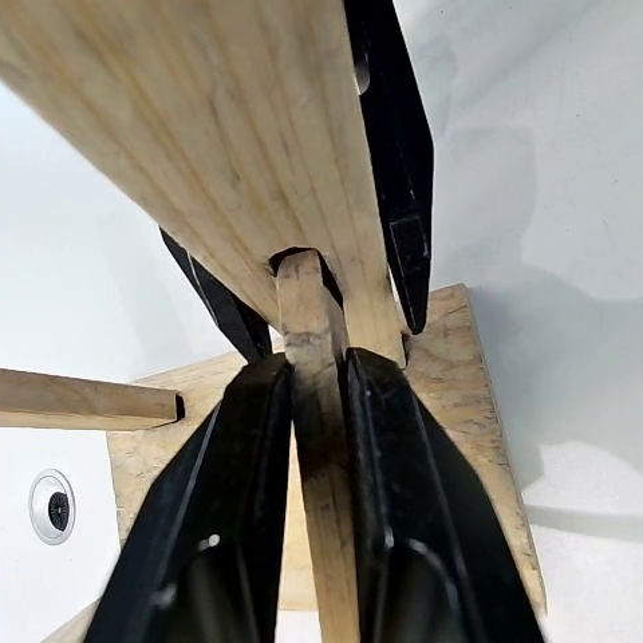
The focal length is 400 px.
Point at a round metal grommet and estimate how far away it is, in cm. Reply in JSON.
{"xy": [51, 496], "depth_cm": 30.3}
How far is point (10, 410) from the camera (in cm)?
15.6
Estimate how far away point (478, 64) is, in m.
0.194
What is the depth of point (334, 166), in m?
0.071
